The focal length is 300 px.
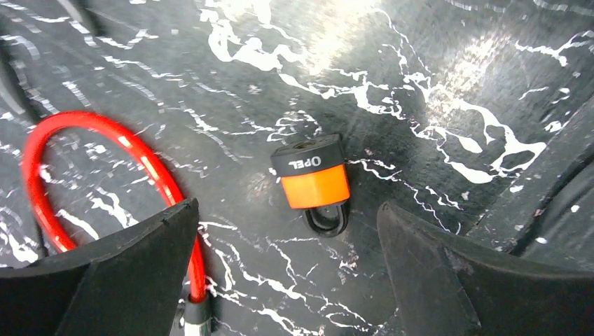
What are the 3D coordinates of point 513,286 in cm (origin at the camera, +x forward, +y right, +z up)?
(5.9, 4.4, -2.3)

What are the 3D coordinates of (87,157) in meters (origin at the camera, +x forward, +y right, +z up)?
(0.269, -0.183, 0.012)

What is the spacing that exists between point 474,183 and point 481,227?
34mm

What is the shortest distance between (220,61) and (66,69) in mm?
140

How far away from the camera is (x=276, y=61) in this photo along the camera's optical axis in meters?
0.198

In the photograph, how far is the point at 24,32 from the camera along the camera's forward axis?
0.243 metres

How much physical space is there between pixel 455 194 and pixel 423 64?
3.34 inches

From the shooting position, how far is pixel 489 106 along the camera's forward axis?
0.572ft

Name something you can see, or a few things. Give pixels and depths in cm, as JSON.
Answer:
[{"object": "lock", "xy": [313, 176], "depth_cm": 19.2}]

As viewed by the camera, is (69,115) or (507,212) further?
(69,115)

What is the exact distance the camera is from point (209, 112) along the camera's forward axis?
0.729ft

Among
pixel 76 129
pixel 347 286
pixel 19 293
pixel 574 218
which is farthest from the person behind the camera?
pixel 76 129

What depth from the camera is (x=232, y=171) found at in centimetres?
23.3

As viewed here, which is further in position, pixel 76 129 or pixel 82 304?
pixel 76 129

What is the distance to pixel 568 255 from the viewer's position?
191mm

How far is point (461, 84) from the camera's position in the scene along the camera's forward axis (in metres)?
0.174

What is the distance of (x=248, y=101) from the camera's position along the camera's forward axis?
0.695 ft
